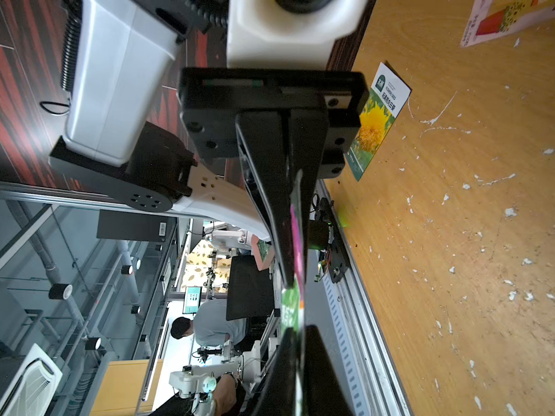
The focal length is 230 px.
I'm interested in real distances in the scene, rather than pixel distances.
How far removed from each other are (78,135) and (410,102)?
1.329 ft

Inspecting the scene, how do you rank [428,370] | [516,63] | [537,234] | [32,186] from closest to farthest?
[537,234]
[516,63]
[428,370]
[32,186]

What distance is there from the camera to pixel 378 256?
14.34 inches

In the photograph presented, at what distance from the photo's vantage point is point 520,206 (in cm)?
18.6

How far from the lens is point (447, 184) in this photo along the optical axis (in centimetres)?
25.5

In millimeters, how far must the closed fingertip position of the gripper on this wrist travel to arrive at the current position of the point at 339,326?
405

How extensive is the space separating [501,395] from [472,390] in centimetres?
2.6

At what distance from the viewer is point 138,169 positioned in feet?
0.94

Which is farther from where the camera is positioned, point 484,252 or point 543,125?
point 484,252

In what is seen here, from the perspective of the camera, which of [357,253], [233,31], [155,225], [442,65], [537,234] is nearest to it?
[233,31]

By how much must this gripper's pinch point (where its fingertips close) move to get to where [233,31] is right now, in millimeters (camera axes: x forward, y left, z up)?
(8, 27, 122)

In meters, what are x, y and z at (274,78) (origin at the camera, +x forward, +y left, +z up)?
(0.117, 0.001, 0.060)

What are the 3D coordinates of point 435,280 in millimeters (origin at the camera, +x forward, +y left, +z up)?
(259, -185, -79)

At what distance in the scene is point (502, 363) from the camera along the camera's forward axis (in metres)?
0.19

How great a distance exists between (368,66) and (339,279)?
41.2 centimetres

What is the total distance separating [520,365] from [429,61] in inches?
13.12

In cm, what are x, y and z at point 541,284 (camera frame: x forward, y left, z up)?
(16.7, -20.7, -5.6)

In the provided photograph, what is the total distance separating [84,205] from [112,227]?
0.16 meters

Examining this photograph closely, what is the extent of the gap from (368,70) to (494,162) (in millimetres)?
329

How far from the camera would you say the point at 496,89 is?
0.21 meters

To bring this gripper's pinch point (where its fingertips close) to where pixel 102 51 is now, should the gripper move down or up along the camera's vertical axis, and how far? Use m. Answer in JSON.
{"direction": "up", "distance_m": 0.152}

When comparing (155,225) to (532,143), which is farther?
(155,225)

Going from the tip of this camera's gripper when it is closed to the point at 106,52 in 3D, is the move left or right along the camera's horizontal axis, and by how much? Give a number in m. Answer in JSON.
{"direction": "left", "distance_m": 0.128}

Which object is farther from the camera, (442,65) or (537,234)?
(442,65)

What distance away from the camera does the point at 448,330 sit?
23.8cm

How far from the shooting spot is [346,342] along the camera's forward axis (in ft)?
1.37

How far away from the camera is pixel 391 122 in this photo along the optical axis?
0.37m
